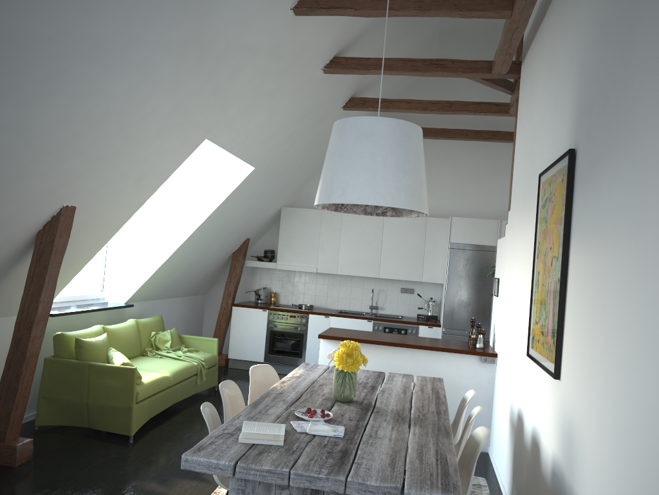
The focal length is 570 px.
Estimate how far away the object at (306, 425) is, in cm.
287.3
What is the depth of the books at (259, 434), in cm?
268.3
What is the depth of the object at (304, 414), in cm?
305.8
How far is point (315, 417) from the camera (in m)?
3.04
